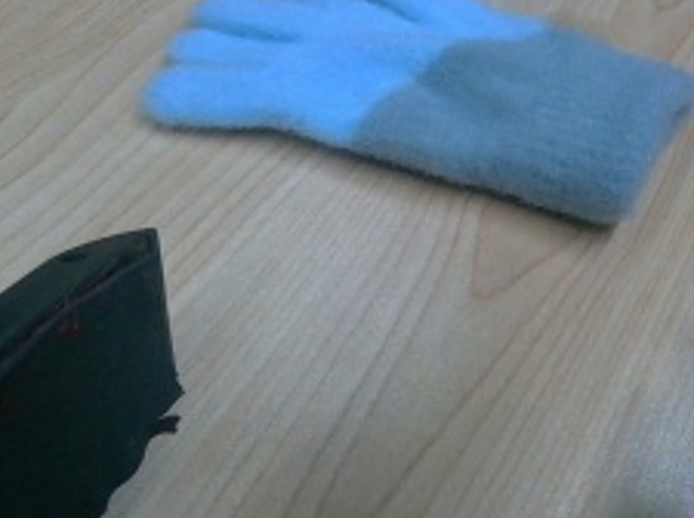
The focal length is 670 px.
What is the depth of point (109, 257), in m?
0.073
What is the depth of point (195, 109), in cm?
16.4
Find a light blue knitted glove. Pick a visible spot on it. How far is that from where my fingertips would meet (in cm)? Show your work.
Where the fingertips would meet: pixel (491, 279), depth ≈ 11.4 cm
Light blue knitted glove: pixel (374, 63), depth ≈ 17.0 cm
Ahead = object depth - fingertip depth = 17.0 - 11.4 = 5.6 cm
Right of the fingertips ≈ -2.5 cm
Down from the fingertips ≈ -5.1 cm
Distance = √(ahead² + right² + down²) = √(5.6² + (-2.5)² + (-5.1)²) = 8.0 cm
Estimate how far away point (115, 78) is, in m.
0.181
